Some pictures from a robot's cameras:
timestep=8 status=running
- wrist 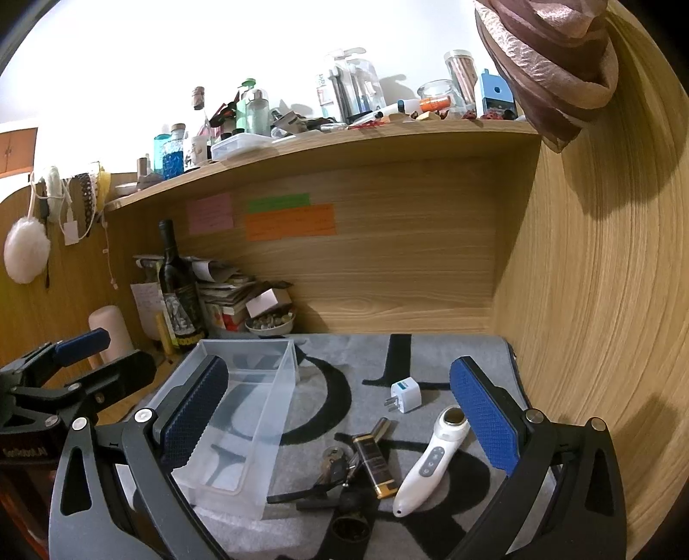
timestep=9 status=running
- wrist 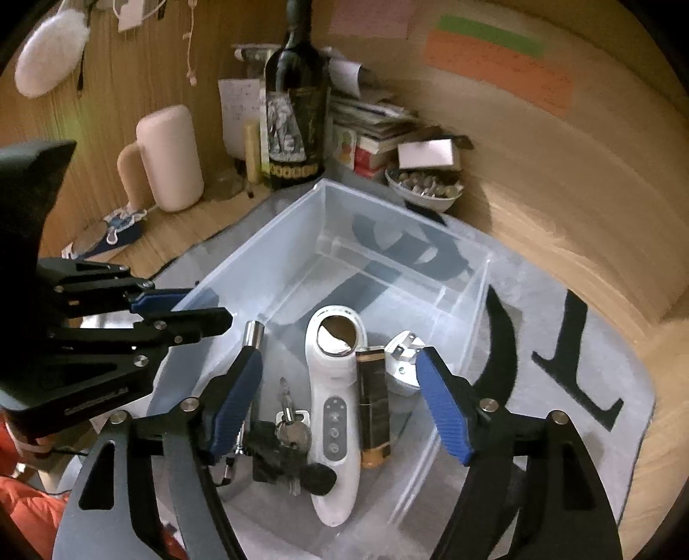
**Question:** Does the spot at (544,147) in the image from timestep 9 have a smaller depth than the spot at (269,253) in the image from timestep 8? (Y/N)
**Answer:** Y

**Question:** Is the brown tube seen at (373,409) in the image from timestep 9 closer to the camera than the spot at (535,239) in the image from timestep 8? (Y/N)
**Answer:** Y

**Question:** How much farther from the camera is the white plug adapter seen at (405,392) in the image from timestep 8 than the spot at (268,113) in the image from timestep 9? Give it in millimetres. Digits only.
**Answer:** 60

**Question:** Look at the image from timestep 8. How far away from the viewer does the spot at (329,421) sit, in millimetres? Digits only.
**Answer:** 321

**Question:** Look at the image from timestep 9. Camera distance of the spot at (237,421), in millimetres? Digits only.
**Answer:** 80

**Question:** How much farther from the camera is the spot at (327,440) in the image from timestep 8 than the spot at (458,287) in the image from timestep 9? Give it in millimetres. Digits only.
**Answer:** 63

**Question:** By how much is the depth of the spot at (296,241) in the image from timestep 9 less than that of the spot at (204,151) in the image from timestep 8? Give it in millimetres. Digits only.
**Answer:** 125

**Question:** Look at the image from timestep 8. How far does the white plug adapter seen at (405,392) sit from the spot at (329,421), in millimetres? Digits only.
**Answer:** 107

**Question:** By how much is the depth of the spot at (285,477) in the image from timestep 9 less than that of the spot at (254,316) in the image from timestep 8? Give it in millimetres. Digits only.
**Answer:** 407

